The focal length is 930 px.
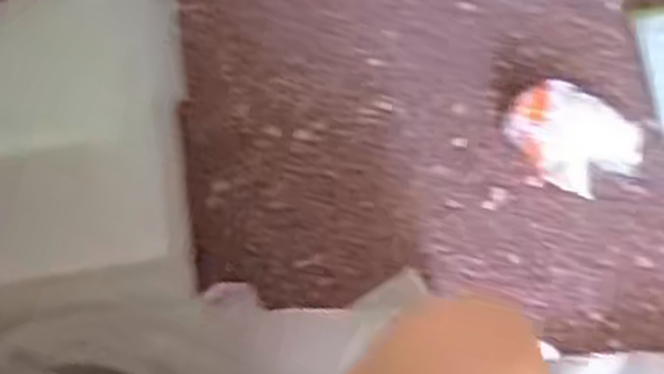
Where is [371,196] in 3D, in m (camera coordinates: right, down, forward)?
(0.043, 0.010, 1.009)

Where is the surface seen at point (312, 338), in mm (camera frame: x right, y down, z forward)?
(-13, 104, 643)

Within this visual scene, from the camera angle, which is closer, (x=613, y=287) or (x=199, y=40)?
(x=613, y=287)

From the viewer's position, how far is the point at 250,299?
2.063 ft

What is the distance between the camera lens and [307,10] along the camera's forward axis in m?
1.147

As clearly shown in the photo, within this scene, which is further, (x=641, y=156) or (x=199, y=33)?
(x=199, y=33)

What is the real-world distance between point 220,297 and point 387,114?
0.487 metres

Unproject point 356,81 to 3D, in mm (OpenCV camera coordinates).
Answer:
(29, -124, 1092)

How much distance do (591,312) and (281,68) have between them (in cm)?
44.8

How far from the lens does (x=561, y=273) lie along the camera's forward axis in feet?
3.162

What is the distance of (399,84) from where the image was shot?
1088 mm

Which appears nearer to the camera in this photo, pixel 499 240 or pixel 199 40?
pixel 499 240

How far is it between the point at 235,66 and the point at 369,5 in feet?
0.623

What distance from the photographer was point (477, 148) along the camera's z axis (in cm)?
104.5

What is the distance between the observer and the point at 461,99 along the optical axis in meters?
1.078

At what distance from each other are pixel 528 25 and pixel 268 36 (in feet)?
1.043

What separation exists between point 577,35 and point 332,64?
300mm

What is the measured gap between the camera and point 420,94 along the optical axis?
108.1 cm

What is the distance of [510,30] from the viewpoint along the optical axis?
1127 millimetres

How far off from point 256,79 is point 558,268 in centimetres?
40.2

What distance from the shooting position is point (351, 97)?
1.078m
